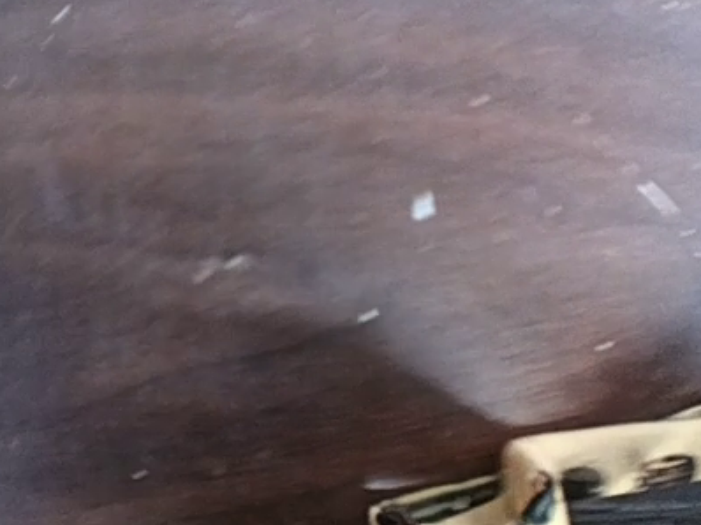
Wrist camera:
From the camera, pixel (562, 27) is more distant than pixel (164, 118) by 0.024 m.
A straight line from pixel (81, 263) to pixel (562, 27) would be 0.105 m long.
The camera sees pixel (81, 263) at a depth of 0.088 m.
